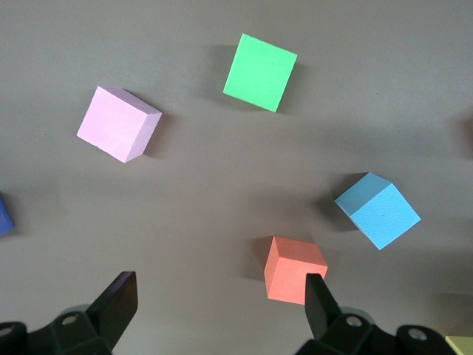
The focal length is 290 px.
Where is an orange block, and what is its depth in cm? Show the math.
Position in the image: (293, 259)
Opposite edges: (289, 301), (301, 242)
Span in the image = √((301 - 289)² + (301 - 242)²) = 60 px
True span ≈ 7.9 cm
Distance = focal length · true span / span in the image = 290 · 7.9 / 60 = 38.2 cm
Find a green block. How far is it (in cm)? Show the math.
Position in the image: (261, 66)
Opposite edges: (248, 101), (270, 44)
Span in the image = √((270 - 248)² + (101 - 44)²) = 61 px
True span ≈ 6.1 cm
Distance = focal length · true span / span in the image = 290 · 6.1 / 61 = 29.0 cm
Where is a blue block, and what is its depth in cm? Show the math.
Position in the image: (373, 203)
Opposite edges: (356, 183), (399, 235)
Span in the image = √((399 - 356)² + (235 - 183)²) = 67 px
True span ≈ 8.0 cm
Distance = focal length · true span / span in the image = 290 · 8.0 / 67 = 34.6 cm
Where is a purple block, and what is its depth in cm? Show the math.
Position in the image: (119, 123)
Opposite edges: (88, 108), (149, 138)
Span in the image = √((149 - 88)² + (138 - 108)²) = 68 px
True span ≈ 7.5 cm
Distance = focal length · true span / span in the image = 290 · 7.5 / 68 = 32.0 cm
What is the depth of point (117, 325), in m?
0.128
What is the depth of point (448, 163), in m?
0.375
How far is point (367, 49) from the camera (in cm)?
34.3
